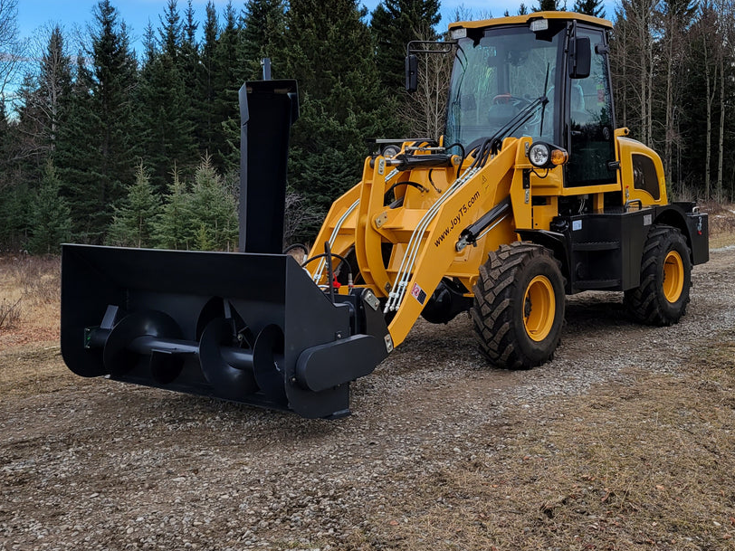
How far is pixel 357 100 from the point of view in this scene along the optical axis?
1120 inches

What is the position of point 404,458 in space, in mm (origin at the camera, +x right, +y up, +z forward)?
(222, -1049, 4767)

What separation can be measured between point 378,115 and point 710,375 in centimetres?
2323

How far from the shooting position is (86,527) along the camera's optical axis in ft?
13.3

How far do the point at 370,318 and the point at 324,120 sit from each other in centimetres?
2324

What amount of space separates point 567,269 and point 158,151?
36819 mm

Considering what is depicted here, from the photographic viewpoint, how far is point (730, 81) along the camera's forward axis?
3997 cm

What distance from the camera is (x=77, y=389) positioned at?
667cm

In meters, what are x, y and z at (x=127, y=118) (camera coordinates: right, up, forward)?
(-10.90, 7.20, 36.84)

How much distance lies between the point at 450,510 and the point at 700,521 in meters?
1.27

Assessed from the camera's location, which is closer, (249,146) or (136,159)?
(249,146)

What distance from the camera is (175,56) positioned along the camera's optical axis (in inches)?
1853

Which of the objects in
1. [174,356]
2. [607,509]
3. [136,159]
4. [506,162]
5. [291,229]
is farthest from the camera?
[136,159]

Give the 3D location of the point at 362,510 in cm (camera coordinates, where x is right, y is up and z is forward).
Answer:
(-2, -115, 412)

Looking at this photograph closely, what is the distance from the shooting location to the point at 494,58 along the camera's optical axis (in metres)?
7.38

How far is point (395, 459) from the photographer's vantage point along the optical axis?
4.76 meters

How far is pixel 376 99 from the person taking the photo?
1133 inches

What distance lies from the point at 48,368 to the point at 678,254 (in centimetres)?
648

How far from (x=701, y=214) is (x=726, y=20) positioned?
3323 cm

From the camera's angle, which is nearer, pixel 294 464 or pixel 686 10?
pixel 294 464

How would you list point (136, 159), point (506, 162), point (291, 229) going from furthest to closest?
point (136, 159)
point (291, 229)
point (506, 162)

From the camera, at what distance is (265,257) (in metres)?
4.76

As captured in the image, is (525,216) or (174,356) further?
(525,216)
